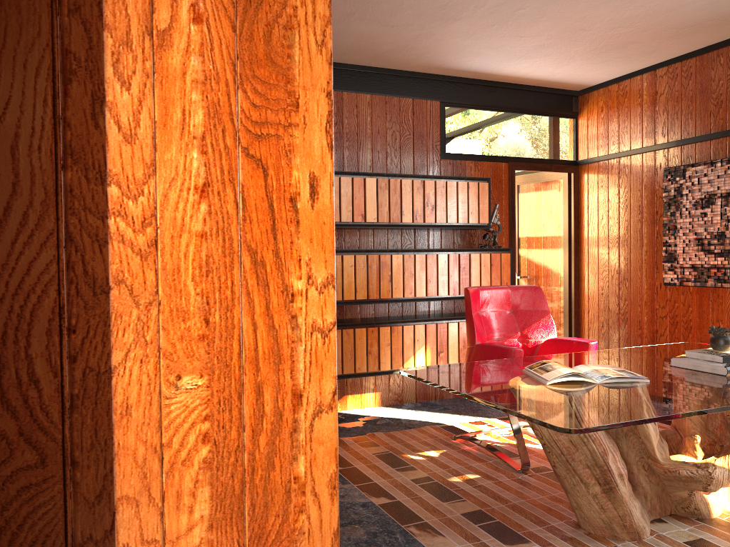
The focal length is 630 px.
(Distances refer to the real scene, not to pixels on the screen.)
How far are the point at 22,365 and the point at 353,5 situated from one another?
10.6 feet

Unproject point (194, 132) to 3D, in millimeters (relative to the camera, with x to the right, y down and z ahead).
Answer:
(-247, -204, 918)

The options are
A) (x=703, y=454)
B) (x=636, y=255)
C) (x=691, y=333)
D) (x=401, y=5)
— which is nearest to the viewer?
(x=703, y=454)

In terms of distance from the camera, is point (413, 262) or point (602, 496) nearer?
point (602, 496)

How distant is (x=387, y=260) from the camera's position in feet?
14.8

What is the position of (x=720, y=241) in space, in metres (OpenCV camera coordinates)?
(2.41, -0.22, 4.29)

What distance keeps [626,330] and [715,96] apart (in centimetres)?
187

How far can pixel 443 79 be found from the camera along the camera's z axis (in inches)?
197

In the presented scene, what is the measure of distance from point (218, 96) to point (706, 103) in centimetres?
445

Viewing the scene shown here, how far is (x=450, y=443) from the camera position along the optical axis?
3.88 metres

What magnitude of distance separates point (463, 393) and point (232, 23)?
1.75 metres

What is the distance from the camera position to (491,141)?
5.25 m

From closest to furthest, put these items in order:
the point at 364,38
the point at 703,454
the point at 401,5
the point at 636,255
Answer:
the point at 703,454
the point at 401,5
the point at 364,38
the point at 636,255

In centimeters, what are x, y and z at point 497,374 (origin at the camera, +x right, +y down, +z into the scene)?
(57, 44, 273)

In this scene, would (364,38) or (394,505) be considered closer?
(394,505)

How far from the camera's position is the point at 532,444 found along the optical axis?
382cm

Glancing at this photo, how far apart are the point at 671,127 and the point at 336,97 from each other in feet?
8.16

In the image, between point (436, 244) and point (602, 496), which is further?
point (436, 244)

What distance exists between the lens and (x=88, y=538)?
0.87m

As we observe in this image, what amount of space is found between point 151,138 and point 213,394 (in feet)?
1.25

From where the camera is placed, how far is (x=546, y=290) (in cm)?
587

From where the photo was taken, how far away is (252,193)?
96cm

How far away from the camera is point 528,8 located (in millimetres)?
3667
